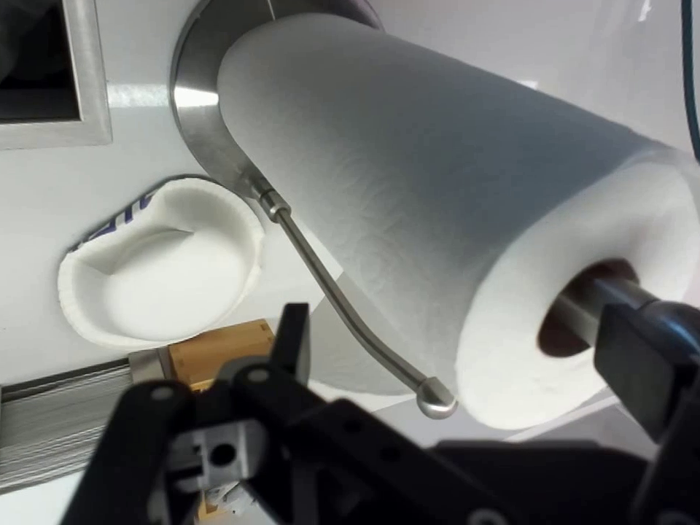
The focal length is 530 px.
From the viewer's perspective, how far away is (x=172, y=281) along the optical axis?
392mm

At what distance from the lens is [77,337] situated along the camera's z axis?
41.8 centimetres

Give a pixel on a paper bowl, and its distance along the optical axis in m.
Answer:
(173, 269), 0.388 m

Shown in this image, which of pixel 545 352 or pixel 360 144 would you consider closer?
pixel 545 352

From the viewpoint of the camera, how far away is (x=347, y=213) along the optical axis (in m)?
0.21

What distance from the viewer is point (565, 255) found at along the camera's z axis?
0.511 feet

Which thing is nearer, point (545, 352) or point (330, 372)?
point (545, 352)

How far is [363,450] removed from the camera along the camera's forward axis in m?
0.09

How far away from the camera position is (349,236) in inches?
8.24

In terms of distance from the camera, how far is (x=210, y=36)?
34.6cm

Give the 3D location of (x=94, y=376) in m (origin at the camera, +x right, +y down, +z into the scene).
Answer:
(-0.205, 0.092, 0.429)

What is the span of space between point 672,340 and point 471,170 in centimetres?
7.3

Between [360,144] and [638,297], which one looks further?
[360,144]

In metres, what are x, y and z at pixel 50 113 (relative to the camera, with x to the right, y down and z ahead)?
(-0.190, -0.095, 0.341)

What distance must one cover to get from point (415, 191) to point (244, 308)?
1.071 ft

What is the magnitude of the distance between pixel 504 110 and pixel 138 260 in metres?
0.29

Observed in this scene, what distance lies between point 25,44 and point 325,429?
0.54 m

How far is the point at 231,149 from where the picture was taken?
387mm
